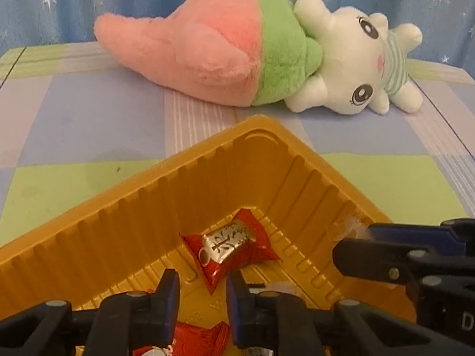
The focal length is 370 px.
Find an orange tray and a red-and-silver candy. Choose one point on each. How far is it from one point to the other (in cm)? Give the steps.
Orange tray: at (126, 217), depth ~ 23.0 cm
Red-and-silver candy: at (230, 247), depth ~ 24.3 cm
Offset in the image plane ~ 7.0 cm
Depth offset = 24.3 - 23.0 = 1.3 cm
Distance = sqrt(offset in the image plane**2 + depth offset**2) = sqrt(7.0**2 + 1.3**2) = 7.1 cm
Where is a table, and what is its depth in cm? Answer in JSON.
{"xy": [57, 124], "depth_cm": 37.0}
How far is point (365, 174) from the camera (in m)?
0.34
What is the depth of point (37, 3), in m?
0.48
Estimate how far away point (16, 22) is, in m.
0.50
